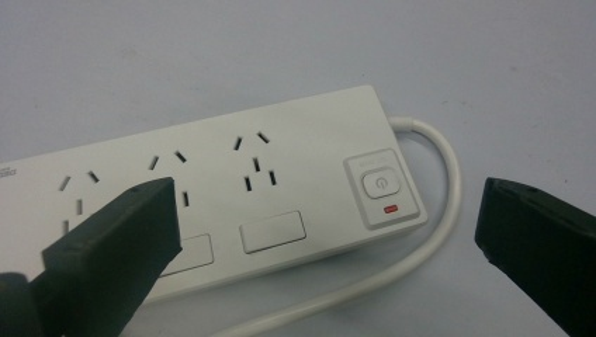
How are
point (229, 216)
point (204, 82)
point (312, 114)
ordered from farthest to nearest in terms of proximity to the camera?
point (204, 82) > point (312, 114) > point (229, 216)

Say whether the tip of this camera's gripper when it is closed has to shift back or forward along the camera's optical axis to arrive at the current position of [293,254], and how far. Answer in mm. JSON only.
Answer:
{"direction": "forward", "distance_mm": 30}

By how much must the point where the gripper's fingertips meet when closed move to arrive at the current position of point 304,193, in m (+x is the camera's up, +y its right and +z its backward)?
(-0.006, -0.005, -0.040)

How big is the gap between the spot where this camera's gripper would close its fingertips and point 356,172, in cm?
4.8

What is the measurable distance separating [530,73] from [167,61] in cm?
25.4

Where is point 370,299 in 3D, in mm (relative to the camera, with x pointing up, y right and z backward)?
(-68, 38, -157)

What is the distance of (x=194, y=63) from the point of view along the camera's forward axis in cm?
21.0

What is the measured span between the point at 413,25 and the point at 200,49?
6.20 inches

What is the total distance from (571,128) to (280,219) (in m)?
0.200

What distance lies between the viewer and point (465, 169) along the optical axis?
0.185 metres

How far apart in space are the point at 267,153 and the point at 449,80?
0.459 ft

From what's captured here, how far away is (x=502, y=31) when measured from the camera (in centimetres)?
22.7

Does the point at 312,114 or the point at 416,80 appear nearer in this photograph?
the point at 312,114

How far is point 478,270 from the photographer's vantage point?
0.164 meters

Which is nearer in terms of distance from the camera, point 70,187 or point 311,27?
point 70,187

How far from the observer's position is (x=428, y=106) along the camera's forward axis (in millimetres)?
201

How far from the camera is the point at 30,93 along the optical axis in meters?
0.198

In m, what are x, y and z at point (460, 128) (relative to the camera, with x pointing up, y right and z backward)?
(0.025, 0.105, -0.196)

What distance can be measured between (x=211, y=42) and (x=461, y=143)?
18.2 centimetres

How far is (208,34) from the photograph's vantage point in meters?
0.219

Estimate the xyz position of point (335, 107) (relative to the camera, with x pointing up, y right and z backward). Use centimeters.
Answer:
(3.4, 2.1, -17.1)

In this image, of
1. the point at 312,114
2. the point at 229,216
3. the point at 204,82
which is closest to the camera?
the point at 229,216

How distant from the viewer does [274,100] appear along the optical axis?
200mm

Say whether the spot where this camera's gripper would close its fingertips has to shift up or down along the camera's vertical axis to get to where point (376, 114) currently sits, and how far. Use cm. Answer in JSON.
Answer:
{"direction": "up", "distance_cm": 3.6}

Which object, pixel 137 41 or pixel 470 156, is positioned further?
pixel 137 41

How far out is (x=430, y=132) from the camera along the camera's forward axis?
0.607 feet

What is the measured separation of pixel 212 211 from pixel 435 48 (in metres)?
0.190
